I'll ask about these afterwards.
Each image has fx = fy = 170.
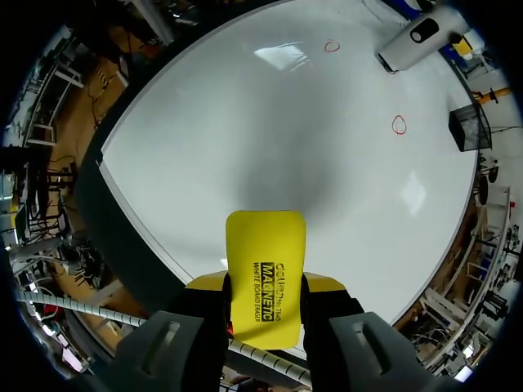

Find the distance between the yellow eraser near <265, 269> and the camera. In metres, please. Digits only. 0.090
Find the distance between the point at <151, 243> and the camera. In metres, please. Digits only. 0.185
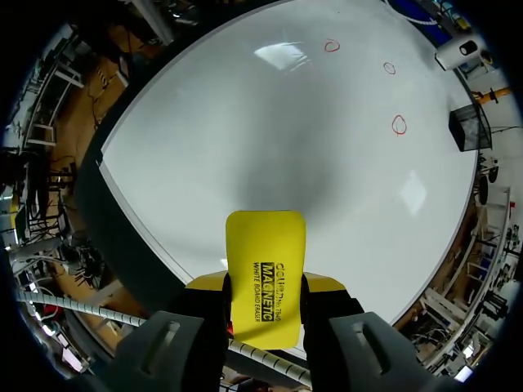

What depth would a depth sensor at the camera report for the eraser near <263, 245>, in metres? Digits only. 0.088
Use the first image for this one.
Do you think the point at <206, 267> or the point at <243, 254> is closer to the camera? point at <243, 254>
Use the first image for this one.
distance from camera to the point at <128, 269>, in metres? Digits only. 0.189
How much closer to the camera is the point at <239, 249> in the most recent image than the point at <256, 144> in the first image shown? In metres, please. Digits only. 0.089
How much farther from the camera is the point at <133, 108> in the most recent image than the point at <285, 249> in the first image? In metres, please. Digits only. 0.084
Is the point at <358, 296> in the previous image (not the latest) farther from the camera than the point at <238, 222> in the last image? yes
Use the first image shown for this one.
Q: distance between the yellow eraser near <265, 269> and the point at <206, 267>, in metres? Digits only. 0.125
